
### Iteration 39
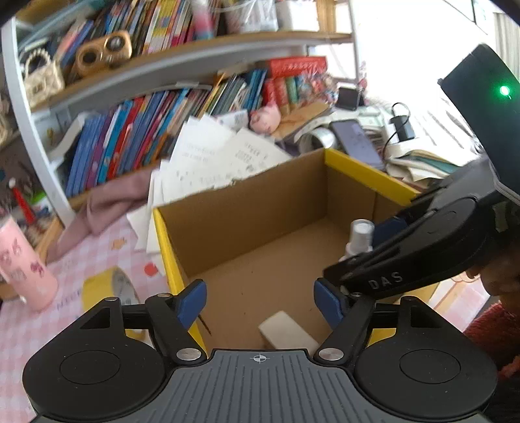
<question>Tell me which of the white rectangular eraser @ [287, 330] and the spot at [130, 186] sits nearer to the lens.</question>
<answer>the white rectangular eraser @ [287, 330]</answer>
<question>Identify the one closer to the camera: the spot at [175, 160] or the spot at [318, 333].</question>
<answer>the spot at [318, 333]</answer>
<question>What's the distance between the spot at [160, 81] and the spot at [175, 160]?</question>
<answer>0.344 metres</answer>
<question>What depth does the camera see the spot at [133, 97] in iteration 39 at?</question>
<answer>0.509 metres</answer>
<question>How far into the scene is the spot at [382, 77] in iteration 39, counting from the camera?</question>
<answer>0.982 metres</answer>

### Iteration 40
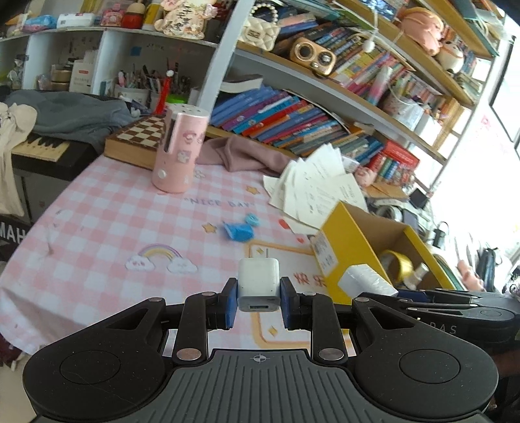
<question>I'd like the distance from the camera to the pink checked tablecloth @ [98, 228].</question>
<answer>0.318 metres</answer>
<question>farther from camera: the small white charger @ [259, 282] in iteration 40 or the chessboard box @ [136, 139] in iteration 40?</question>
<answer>the chessboard box</answer>
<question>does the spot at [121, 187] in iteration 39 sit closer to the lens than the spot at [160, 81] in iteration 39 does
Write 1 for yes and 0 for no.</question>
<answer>1</answer>

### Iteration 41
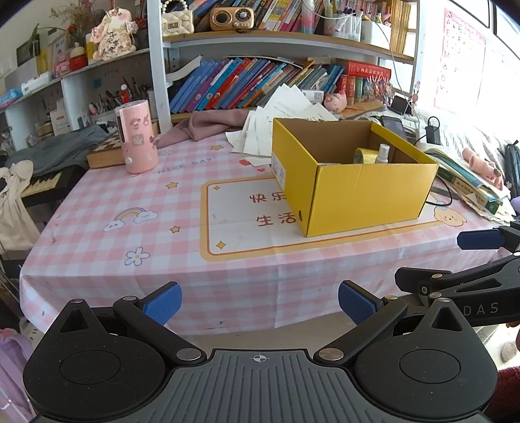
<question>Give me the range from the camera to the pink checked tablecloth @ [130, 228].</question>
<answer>0.369 metres</answer>
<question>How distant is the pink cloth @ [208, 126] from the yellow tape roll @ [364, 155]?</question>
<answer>0.484 metres</answer>
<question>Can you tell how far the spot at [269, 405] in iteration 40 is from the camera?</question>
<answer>0.043 metres</answer>
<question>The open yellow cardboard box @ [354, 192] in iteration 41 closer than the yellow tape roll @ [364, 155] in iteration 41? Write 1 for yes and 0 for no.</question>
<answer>1</answer>
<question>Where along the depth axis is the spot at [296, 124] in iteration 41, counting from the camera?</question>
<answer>0.453 metres</answer>
